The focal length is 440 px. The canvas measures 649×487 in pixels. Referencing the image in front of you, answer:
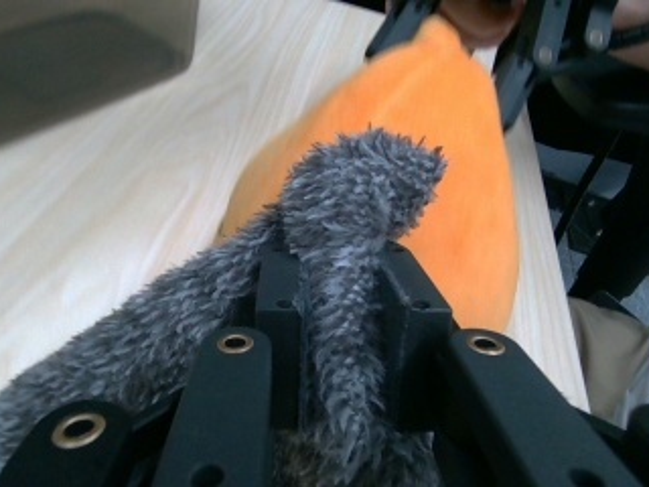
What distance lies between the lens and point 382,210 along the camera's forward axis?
0.329ft

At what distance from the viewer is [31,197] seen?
0.225m

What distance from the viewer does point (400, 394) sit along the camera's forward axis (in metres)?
0.078

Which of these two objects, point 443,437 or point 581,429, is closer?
point 581,429

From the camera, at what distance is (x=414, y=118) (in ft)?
0.452

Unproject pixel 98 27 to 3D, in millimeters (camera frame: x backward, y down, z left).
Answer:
(-246, -126, 132)

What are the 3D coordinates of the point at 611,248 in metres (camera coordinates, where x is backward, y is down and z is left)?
(-0.491, 0.005, -0.306)

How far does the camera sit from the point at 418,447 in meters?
0.080

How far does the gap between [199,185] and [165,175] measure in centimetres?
2.2

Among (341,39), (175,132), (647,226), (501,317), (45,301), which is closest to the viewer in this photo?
(501,317)

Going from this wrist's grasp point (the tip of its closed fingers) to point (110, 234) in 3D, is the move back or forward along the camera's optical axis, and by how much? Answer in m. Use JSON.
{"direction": "forward", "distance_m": 0.107}

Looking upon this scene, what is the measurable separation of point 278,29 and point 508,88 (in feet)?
0.969

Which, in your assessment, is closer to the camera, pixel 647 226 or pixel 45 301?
pixel 45 301

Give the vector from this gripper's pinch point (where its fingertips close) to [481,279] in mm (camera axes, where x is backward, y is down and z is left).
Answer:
(-21, 3, -45)

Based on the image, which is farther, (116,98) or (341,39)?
(341,39)

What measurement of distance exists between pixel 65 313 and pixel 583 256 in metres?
1.375

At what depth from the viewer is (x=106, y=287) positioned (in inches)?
7.95

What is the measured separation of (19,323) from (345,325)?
0.554 ft

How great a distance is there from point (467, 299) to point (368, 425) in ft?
0.211

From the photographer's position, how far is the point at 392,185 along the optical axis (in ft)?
0.337

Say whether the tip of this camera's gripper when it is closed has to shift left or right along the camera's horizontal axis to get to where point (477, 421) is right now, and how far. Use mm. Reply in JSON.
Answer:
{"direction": "right", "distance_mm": 19}

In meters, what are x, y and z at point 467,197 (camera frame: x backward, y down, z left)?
(-0.136, -0.014, -0.043)

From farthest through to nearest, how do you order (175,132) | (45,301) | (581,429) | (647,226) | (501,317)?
(647,226) → (175,132) → (45,301) → (501,317) → (581,429)

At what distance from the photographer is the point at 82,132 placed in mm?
264

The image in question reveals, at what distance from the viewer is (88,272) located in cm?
20.4

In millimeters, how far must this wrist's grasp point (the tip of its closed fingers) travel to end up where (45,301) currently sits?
150

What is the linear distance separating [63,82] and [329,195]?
23.6 centimetres
